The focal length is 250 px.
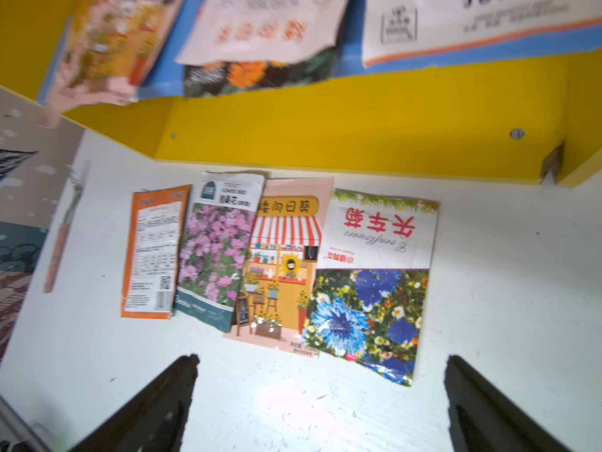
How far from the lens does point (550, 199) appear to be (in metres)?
0.185

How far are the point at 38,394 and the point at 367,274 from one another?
1.805ft

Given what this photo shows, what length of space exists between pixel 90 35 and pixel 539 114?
0.397 metres

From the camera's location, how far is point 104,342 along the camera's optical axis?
385mm

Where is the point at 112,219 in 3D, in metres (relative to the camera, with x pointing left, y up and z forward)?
(0.309, 0.010, 0.439)

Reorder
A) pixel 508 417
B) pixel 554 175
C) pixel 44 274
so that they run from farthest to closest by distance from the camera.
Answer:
1. pixel 44 274
2. pixel 554 175
3. pixel 508 417

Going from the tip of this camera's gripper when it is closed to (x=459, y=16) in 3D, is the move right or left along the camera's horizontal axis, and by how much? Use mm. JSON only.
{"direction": "right", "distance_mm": 56}

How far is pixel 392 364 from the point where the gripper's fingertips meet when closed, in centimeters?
14.7

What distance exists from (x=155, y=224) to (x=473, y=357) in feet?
1.333

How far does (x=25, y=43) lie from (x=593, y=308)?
55.2 centimetres

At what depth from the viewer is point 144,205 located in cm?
40.1

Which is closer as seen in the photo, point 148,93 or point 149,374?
point 148,93

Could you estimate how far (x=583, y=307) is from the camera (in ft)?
0.541

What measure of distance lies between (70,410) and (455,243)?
0.545m

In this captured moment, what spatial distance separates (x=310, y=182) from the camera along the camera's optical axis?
28.3 centimetres

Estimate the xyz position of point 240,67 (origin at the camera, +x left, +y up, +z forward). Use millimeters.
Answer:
(33, 82, 142)

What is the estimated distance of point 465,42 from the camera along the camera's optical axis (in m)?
0.092

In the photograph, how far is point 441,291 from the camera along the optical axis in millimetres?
206

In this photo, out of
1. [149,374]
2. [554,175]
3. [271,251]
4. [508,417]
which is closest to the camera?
[508,417]

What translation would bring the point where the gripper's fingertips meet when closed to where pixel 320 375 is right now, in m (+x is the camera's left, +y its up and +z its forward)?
(-0.012, -0.081, 0.143)

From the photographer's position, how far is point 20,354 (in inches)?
18.79

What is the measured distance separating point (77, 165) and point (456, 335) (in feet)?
2.256

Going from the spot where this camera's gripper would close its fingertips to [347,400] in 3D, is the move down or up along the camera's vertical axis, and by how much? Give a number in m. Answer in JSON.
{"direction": "down", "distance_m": 0.094}

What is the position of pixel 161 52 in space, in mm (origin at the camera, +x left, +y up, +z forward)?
(103, 120, 193)

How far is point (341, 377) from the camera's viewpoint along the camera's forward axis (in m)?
0.230

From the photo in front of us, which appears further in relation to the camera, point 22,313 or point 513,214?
point 22,313
